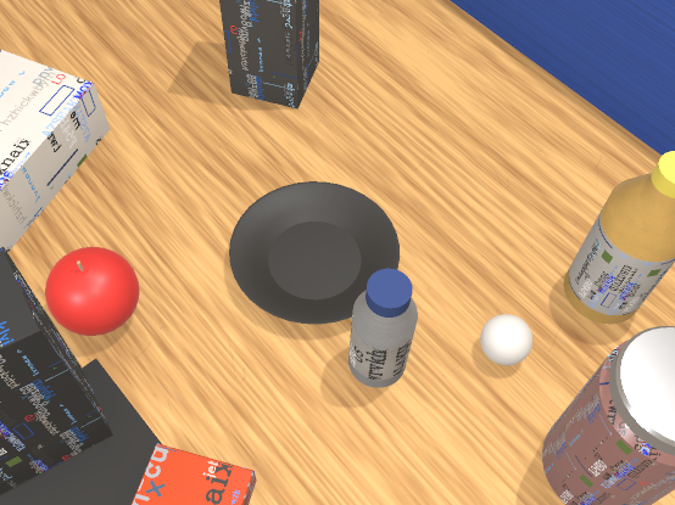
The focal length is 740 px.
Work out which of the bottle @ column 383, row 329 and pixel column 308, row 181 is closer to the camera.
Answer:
Pretty sure it's the bottle @ column 383, row 329.
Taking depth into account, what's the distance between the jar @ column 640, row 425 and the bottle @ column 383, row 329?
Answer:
They're about 16.8 centimeters apart.
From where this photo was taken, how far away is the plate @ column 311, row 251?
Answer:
It's roughly 62.4 centimeters from the lens.
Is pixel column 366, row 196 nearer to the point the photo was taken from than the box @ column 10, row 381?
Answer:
no
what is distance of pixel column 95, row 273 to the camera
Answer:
Roughly 53.9 centimeters from the viewpoint.
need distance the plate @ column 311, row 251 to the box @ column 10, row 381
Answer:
Straight line: 27.5 centimeters.
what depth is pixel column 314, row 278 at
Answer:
Approximately 61.0 centimeters.
